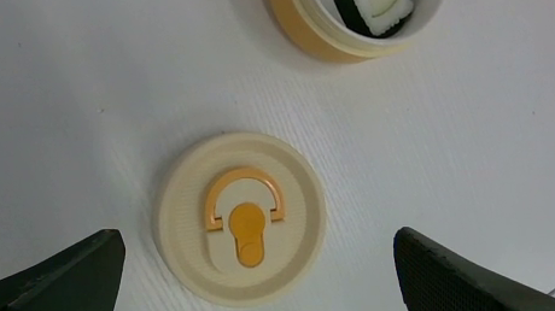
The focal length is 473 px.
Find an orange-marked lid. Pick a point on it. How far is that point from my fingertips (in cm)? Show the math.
Where the fingertips would meet: at (254, 241), depth ~ 14.9 cm
Orange-marked lid: at (239, 218), depth ~ 30.5 cm
Ahead = object depth - fingertip depth = 30.5 - 14.9 = 15.6 cm
Right of the fingertips ~ -0.8 cm
Down from the fingertips ~ 0.6 cm
Distance = sqrt(ahead**2 + right**2 + down**2) = sqrt(15.6**2 + (-0.8)**2 + 0.6**2) = 15.6 cm
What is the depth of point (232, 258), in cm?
30.6
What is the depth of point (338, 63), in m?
0.34
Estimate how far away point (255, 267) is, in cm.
31.3
